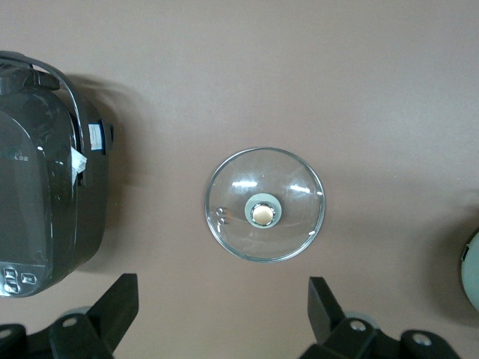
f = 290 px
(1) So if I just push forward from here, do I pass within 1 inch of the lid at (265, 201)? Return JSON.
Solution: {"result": false}
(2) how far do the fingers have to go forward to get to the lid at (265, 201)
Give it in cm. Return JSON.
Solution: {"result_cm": 38.9}
